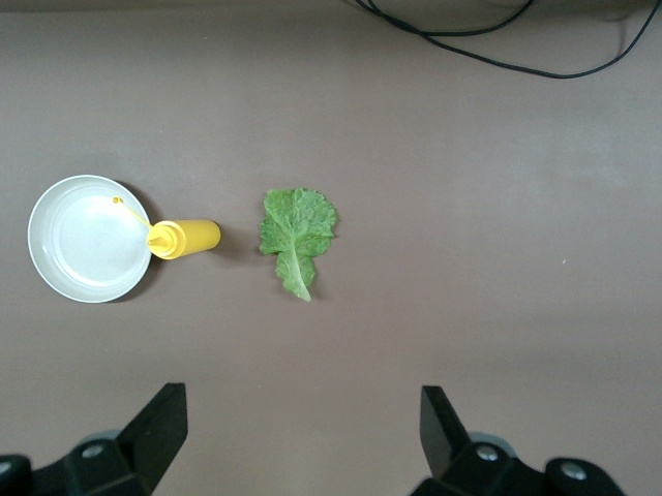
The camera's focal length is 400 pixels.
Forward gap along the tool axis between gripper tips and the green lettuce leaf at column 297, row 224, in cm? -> I'd say 44.5 cm.
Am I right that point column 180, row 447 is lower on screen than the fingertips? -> Yes.
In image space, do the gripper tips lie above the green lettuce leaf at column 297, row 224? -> No.
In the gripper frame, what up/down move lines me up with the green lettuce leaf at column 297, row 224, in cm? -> The gripper should go 4.6 cm up.
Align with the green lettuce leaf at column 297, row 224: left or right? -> Left, as far as I can tell.
